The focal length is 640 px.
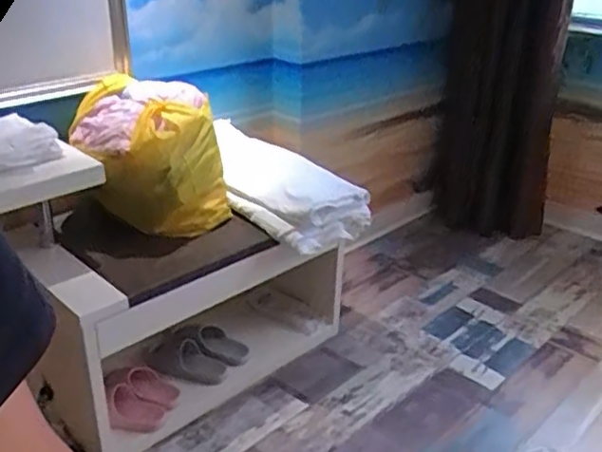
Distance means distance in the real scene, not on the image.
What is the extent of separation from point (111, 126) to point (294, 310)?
76.3cm

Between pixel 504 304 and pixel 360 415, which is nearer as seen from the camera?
pixel 360 415

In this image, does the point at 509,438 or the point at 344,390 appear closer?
the point at 509,438

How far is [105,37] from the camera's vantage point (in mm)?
1358

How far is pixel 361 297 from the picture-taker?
2.02 metres

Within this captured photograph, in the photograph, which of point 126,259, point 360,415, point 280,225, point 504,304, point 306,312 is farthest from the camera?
point 504,304

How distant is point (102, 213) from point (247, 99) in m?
0.58

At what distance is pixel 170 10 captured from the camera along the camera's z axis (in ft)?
4.66

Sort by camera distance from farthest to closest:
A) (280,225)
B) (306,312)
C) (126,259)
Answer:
(306,312)
(280,225)
(126,259)

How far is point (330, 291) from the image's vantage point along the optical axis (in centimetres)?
172.5

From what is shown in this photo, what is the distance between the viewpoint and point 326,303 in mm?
1758

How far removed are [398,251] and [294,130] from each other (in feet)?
2.23

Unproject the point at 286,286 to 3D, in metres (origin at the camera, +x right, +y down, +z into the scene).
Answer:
(-0.043, 0.174, 1.836)

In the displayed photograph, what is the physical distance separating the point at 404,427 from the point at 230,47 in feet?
3.46

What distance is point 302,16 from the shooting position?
1535mm

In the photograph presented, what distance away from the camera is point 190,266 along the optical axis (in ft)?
4.65

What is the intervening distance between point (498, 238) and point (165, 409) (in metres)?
1.44

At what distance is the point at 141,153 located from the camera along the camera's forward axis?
131.0 cm

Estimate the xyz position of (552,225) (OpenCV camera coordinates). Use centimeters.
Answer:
(97.7, -0.2, 247.2)

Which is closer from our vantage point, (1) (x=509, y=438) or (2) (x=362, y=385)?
(1) (x=509, y=438)

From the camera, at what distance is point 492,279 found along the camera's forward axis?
6.917 feet

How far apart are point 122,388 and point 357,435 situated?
1.999ft

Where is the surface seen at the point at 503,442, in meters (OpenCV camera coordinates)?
(0.482, 0.516, 1.511)
